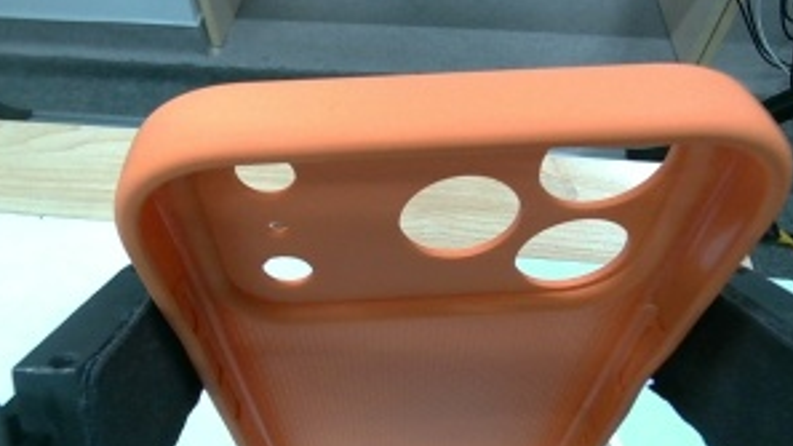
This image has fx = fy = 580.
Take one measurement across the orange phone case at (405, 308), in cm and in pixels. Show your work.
Real size ≈ 6.8 cm
Opposite edges: (171, 320), (716, 294)
Apparent size = √((716 − 171)² + (320 − 294)²) = 546 px
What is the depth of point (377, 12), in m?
1.576
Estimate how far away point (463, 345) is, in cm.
9.1
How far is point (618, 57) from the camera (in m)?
1.436
